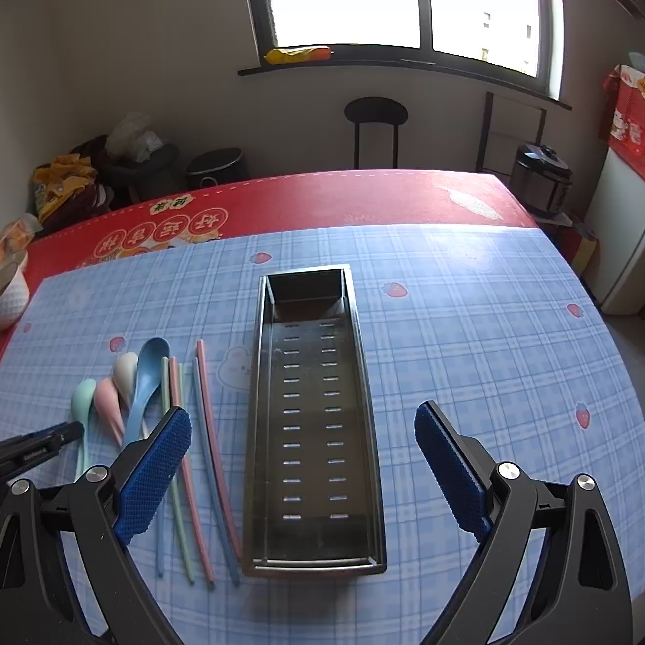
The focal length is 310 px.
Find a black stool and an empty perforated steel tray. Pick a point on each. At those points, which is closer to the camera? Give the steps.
Black stool: at (373, 114), depth ≈ 92.7 cm
Empty perforated steel tray: at (311, 422), depth ≈ 26.0 cm
Depths: 26.0 < 92.7
Closer: empty perforated steel tray
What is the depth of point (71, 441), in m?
0.238
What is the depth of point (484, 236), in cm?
38.8
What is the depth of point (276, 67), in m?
0.830
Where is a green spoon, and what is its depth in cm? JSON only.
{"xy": [82, 397], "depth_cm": 28.8}
